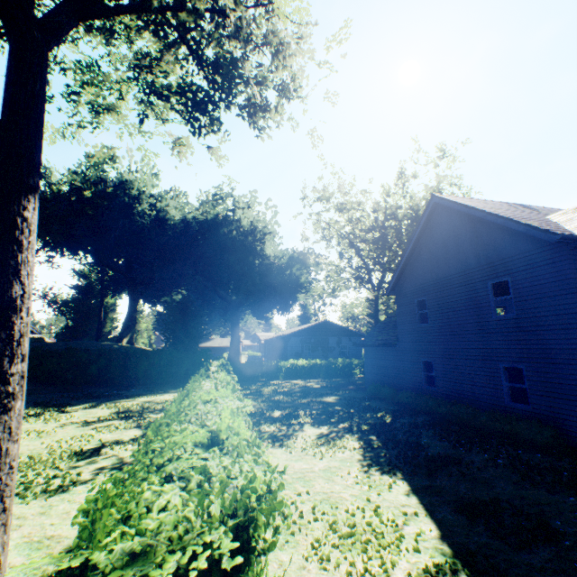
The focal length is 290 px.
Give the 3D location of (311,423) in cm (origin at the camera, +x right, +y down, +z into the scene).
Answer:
(101, 591, 1265)

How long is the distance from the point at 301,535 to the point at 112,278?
5307cm

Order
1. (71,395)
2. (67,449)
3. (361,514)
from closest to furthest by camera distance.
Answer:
(361,514)
(67,449)
(71,395)

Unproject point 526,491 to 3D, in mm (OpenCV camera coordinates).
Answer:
(5545, 4746, 6734)

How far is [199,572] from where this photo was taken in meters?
1.76

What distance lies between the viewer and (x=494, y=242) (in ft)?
41.1

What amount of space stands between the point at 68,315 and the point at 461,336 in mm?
73834

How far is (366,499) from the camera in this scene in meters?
6.43

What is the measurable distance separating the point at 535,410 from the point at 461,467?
5.03 metres

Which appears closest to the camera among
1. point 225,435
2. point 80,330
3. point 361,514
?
point 225,435

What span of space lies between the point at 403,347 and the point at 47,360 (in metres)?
29.2

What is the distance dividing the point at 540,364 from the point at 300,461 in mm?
9373

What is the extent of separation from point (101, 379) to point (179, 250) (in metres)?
18.5

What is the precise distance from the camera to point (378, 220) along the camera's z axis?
35031 mm

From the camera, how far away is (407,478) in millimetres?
7480

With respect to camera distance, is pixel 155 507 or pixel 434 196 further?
pixel 434 196

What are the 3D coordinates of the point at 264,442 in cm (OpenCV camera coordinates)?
(-86, 554, 1041)

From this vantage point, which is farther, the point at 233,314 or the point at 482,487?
the point at 233,314

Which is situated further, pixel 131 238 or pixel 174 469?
pixel 131 238

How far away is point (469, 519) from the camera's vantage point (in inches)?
223

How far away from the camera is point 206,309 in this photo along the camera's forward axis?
1983 inches

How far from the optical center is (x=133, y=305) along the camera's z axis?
46594 mm

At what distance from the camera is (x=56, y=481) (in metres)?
7.49
